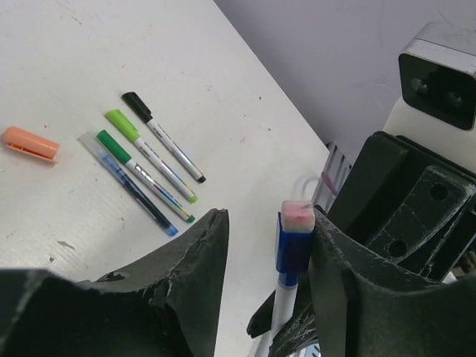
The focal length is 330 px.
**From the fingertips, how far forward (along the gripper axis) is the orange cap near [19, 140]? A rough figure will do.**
~12 cm

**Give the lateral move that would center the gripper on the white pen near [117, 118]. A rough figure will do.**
Left by 17 cm

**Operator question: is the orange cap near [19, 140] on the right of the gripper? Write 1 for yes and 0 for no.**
0

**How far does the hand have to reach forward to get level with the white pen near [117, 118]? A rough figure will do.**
~20 cm

